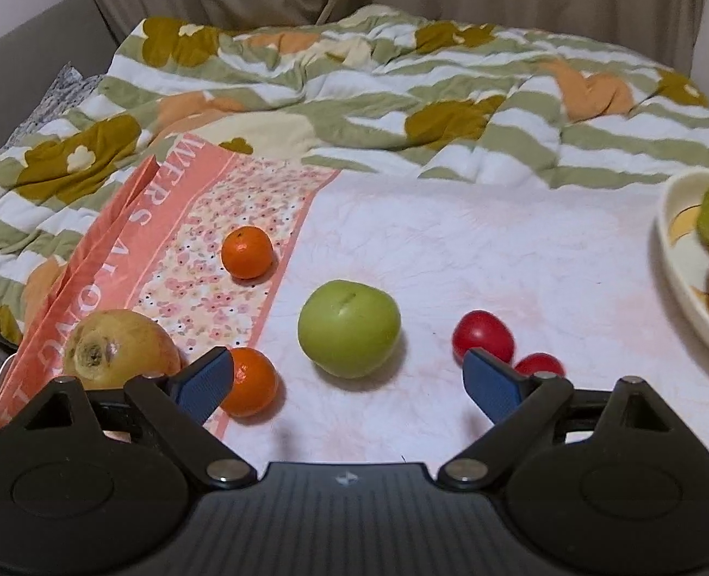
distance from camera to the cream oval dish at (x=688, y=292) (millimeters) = 178
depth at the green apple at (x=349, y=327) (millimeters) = 194
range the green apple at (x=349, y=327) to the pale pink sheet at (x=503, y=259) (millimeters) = 122
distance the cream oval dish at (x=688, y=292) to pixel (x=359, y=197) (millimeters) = 245
